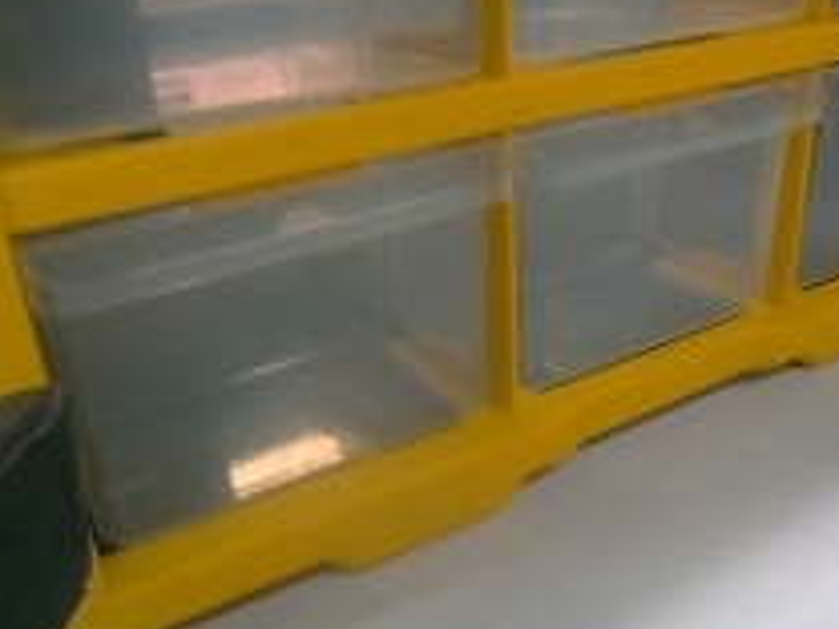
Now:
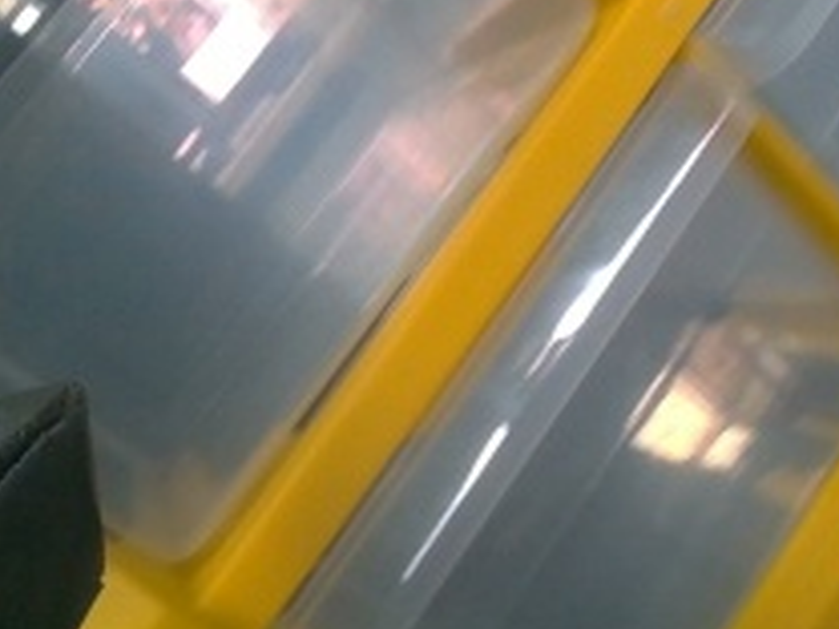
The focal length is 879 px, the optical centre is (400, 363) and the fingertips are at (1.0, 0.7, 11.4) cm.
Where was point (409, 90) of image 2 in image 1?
[327, 35]
